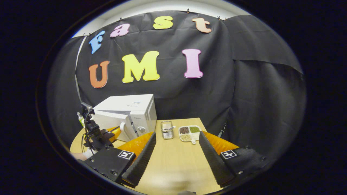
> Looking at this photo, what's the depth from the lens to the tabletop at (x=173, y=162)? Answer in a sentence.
Seen from the camera, the tabletop at (x=173, y=162) lies at a depth of 327 mm.
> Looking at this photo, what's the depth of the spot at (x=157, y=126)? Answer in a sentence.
Seen from the camera, the spot at (x=157, y=126) lies at a depth of 654 mm.
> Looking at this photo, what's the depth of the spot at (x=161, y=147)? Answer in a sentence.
Seen from the camera, the spot at (x=161, y=147) lies at a depth of 440 mm.
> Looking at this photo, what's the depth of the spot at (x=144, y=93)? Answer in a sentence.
Seen from the camera, the spot at (x=144, y=93) lies at a depth of 774 mm.
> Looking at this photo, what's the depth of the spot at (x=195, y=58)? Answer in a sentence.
Seen from the camera, the spot at (x=195, y=58) lies at a depth of 672 mm.
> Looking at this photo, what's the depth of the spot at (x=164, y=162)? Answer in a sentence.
Seen from the camera, the spot at (x=164, y=162) lies at a depth of 331 mm.
